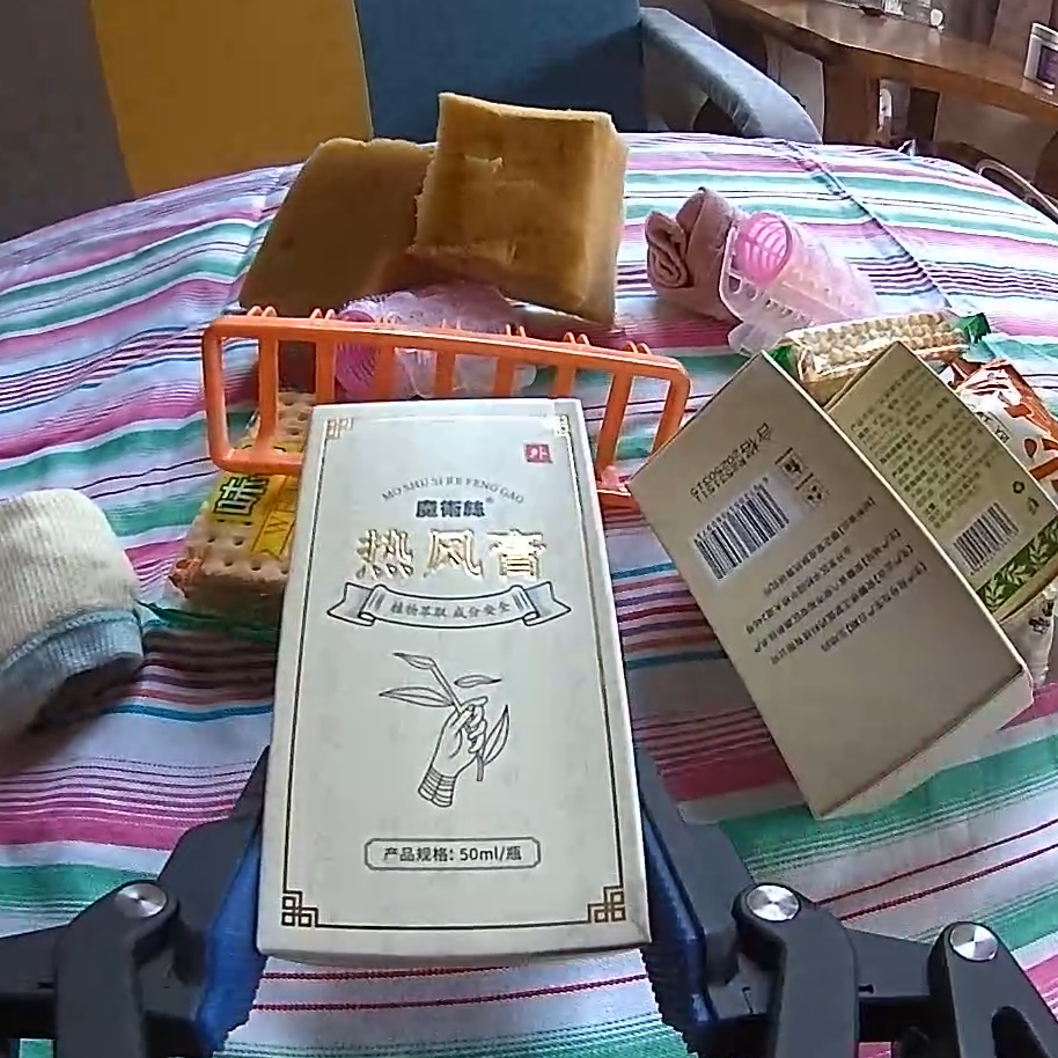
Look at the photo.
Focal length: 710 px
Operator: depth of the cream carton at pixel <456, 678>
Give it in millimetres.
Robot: I'd estimate 98 mm.
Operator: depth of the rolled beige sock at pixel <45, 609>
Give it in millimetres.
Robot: I'd estimate 173 mm.
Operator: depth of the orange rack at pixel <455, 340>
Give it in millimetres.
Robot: I'd estimate 181 mm.
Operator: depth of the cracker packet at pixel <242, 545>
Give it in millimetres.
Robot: I'd estimate 198 mm.
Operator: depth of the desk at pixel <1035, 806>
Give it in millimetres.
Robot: I'd estimate 136 mm.
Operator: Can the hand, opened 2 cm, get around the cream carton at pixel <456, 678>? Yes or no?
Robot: no
